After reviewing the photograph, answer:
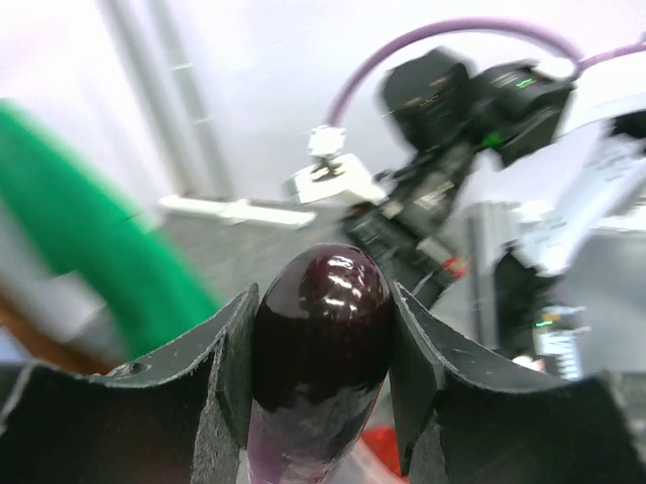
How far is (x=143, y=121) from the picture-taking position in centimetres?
87.0

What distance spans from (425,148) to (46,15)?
0.682 metres

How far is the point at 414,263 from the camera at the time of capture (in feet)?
1.095

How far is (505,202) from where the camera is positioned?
89.3 centimetres

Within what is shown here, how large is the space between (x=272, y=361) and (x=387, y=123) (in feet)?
2.442

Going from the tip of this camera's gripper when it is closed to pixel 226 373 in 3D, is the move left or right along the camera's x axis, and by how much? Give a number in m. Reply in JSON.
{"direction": "left", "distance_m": 0.021}

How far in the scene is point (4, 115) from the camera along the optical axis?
36.5cm

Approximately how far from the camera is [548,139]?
0.345m

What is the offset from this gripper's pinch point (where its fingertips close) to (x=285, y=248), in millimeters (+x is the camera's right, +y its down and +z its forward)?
(-91, -8, 690)

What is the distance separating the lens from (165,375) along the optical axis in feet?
0.227

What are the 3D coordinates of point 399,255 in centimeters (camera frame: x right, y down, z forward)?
(5.8, 1.0, 32.9)

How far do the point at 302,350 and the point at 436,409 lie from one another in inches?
1.96

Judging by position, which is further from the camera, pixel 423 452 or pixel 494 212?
pixel 494 212

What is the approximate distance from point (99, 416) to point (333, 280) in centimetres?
7.8

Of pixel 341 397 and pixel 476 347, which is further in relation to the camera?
pixel 341 397

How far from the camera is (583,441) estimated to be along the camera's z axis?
0.121ft

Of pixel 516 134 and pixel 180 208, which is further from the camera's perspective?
pixel 180 208

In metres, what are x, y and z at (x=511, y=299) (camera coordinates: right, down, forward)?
(0.276, 0.086, 0.596)

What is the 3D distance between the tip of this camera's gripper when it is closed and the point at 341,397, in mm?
41

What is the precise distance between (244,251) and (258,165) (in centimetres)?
22.6

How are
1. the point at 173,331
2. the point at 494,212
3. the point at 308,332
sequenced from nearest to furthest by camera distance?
the point at 308,332
the point at 173,331
the point at 494,212

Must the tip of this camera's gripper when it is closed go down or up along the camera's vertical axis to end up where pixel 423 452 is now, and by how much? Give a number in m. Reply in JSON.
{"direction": "down", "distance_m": 0.027}

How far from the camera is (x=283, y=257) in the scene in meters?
0.820

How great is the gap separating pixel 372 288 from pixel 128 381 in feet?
0.246

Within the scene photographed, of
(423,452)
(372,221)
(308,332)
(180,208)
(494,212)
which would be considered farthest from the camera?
(180,208)

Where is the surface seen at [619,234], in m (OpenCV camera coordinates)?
(0.594, -0.018, 0.800)

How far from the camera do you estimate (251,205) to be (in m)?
0.978
